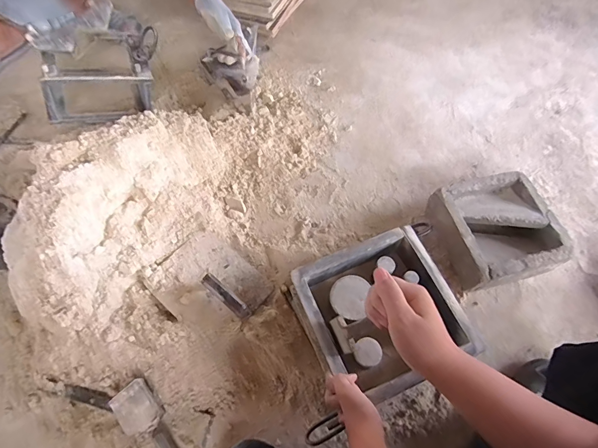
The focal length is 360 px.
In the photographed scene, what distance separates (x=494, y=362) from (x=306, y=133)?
63.9 cm

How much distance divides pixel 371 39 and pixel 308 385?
933mm

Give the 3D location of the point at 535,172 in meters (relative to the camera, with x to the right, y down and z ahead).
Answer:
(0.554, -0.121, 0.854)

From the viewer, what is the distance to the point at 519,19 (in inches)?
42.14

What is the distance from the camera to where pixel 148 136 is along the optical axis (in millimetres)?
700

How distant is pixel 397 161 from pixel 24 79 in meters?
1.049

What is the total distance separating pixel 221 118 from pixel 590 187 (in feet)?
2.850

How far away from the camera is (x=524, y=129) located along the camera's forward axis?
910mm

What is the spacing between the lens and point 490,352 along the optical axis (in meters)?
0.687

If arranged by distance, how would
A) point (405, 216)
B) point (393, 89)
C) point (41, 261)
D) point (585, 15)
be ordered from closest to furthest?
point (41, 261) < point (405, 216) < point (393, 89) < point (585, 15)

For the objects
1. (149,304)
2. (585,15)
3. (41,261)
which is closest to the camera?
(41,261)

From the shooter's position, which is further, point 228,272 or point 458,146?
point 458,146

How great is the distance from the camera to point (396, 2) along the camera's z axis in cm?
110.8

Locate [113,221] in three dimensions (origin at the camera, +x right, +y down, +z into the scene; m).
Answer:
(-0.355, -0.004, 0.695)

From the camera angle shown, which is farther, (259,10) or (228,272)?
(259,10)

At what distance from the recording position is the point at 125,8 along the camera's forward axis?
3.887ft

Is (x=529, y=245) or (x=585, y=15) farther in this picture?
(x=585, y=15)

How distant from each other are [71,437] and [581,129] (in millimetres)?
1277

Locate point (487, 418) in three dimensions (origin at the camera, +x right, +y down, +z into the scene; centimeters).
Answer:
(17.1, 17.7, 33.1)

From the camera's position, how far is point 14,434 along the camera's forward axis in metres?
0.641

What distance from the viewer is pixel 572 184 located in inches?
32.80

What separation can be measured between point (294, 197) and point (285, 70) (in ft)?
1.353

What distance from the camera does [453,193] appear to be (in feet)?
2.392
